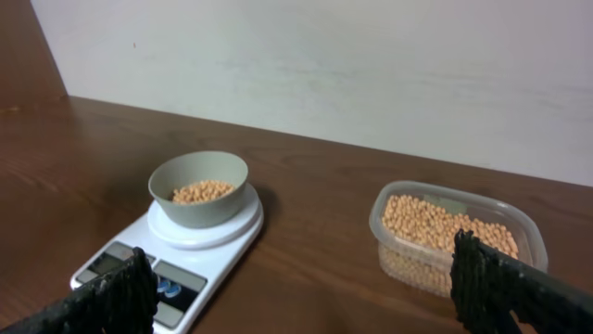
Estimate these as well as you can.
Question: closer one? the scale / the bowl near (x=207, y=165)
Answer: For the scale versus the bowl near (x=207, y=165), closer to the camera is the scale.

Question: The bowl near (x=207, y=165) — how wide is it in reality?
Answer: To grasp the bowl near (x=207, y=165), the gripper must open about 11 centimetres.

